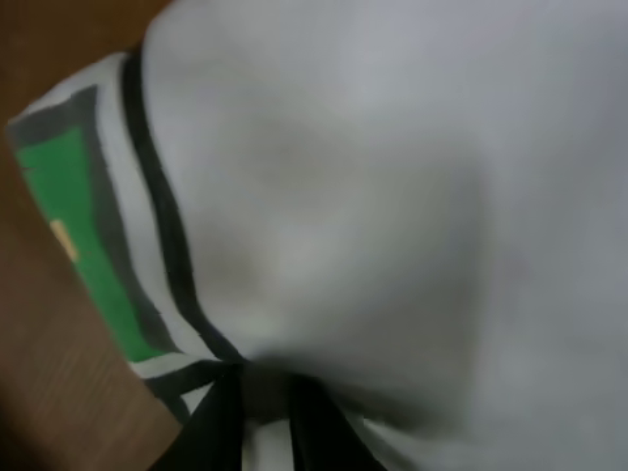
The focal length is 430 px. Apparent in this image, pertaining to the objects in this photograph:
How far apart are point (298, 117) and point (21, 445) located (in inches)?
6.83

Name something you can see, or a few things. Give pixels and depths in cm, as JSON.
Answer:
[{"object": "white fabric", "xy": [386, 196], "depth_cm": 9.4}]

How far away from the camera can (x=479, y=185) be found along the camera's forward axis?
0.089m

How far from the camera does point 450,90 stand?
0.283 feet

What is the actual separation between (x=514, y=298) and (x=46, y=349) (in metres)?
0.149

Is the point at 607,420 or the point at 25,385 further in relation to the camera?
the point at 25,385

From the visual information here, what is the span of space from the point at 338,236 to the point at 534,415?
58 millimetres

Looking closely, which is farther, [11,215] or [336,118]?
[11,215]

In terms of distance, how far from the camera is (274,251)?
10.0 cm

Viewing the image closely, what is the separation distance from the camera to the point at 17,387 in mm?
153

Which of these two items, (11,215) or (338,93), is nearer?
(338,93)

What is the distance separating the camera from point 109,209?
10.4 centimetres

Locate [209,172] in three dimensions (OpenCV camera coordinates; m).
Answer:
(-0.025, -0.015, 0.098)

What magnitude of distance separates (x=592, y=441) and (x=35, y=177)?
5.76 inches

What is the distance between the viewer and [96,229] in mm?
106

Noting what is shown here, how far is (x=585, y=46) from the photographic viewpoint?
0.079m

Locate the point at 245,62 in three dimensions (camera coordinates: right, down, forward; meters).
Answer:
(-0.016, -0.039, 0.095)

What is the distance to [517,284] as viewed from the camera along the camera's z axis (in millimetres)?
93
